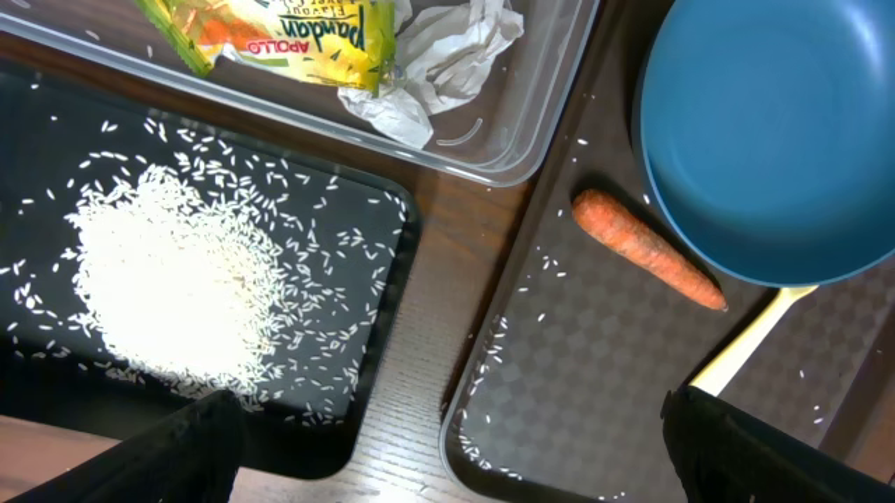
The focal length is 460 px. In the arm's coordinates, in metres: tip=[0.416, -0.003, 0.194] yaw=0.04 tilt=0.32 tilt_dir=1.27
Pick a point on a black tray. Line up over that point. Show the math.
Black tray: at (60, 391)
Going straight down, the gripper lands at: (415, 256)
Error right in the image ≈ -0.220 m
Error up in the image ≈ -0.083 m
Image right, in the arm's axes = (cos(yaw), sin(yaw)) = (cos(0.04), sin(0.04)) = (0.999, 0.040)
Image up, in the arm's axes = (-sin(yaw), cos(yaw)) = (-0.040, 0.999)
Move = error right × image right + error up × image up = -0.220 × (0.999, 0.040) + (-0.083) × (-0.040, 0.999) = (-0.216, -0.092) m
New position = tip + move = (0.416, -0.003) + (-0.216, -0.092) = (0.200, -0.095) m
Distance to move = √((-0.216)² + (-0.092)²) = 0.235 m
Lined up before moving (within 0.02 m)? 0.235 ≥ 0.02, so no
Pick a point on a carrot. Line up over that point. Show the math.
Carrot: at (604, 218)
Going straight down, the gripper lands at: (415, 256)
Error right in the image ≈ 0.112 m
Error up in the image ≈ 0.027 m
Image right, in the arm's axes = (cos(yaw), sin(yaw)) = (cos(0.04), sin(0.04)) = (0.999, 0.040)
Image up, in the arm's axes = (-sin(yaw), cos(yaw)) = (-0.040, 0.999)
Move = error right × image right + error up × image up = 0.112 × (0.999, 0.040) + 0.027 × (-0.040, 0.999) = (0.111, 0.031) m
New position = tip + move = (0.416, -0.003) + (0.111, 0.031) = (0.527, 0.028) m
Distance to move = √(0.111² + 0.031²) = 0.115 m
Lined up before moving (within 0.02 m)? 0.115 ≥ 0.02, so no
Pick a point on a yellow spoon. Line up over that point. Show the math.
Yellow spoon: at (713, 379)
Going straight down, the gripper lands at: (415, 256)
Error right in the image ≈ 0.208 m
Error up in the image ≈ -0.087 m
Image right, in the arm's axes = (cos(yaw), sin(yaw)) = (cos(0.04), sin(0.04)) = (0.999, 0.040)
Image up, in the arm's axes = (-sin(yaw), cos(yaw)) = (-0.040, 0.999)
Move = error right × image right + error up × image up = 0.208 × (0.999, 0.040) + (-0.087) × (-0.040, 0.999) = (0.211, -0.079) m
New position = tip + move = (0.416, -0.003) + (0.211, -0.079) = (0.627, -0.082) m
Distance to move = √(0.211² + (-0.079)²) = 0.225 m
Lined up before moving (within 0.02 m)? 0.225 ≥ 0.02, so no
